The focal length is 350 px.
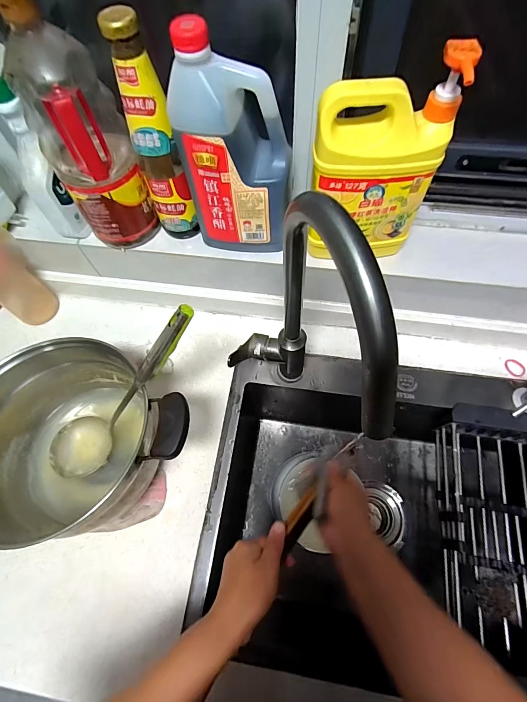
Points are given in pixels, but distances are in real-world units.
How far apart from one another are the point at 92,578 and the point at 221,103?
622 mm

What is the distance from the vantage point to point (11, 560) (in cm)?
49.8

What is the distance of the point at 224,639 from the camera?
328mm

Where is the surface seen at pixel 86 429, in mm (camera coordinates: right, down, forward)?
(-273, 121, 532)

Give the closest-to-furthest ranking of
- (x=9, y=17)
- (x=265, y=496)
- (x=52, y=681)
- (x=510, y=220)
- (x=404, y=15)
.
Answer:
1. (x=9, y=17)
2. (x=404, y=15)
3. (x=52, y=681)
4. (x=510, y=220)
5. (x=265, y=496)

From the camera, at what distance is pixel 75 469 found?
507 mm

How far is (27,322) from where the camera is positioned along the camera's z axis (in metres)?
0.64

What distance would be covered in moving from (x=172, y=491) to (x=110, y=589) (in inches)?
5.84

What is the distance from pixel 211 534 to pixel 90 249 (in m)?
0.49

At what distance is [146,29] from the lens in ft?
1.55

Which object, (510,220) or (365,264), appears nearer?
(365,264)

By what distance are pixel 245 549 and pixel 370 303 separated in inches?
12.60

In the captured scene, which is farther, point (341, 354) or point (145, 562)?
point (341, 354)

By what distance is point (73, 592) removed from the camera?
47.7 cm

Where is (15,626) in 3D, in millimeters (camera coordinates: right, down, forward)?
(-336, 375, 466)

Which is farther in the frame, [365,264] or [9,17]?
[9,17]

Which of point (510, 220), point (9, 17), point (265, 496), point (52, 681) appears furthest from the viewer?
point (265, 496)

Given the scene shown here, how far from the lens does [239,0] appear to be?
431mm

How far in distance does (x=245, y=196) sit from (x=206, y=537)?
47.3cm

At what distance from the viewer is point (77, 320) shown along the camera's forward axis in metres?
0.65

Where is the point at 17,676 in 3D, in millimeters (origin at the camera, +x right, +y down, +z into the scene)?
(-316, 421, 442)

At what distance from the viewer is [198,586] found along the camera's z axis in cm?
47.2

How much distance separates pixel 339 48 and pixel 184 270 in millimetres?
387
